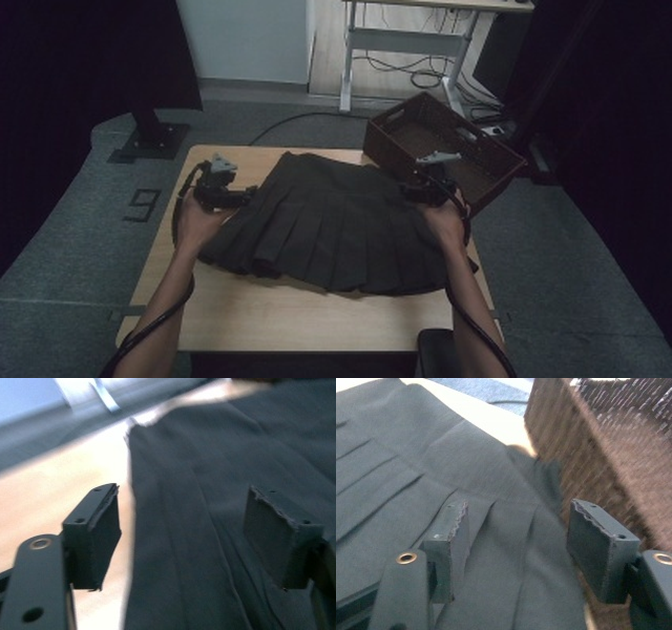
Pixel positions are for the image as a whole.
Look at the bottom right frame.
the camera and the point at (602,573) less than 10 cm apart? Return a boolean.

True

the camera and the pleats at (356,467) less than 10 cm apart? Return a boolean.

False

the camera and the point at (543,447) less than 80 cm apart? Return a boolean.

True

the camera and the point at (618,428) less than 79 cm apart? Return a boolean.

True

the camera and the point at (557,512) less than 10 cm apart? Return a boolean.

False

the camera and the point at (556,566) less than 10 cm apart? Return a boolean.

False

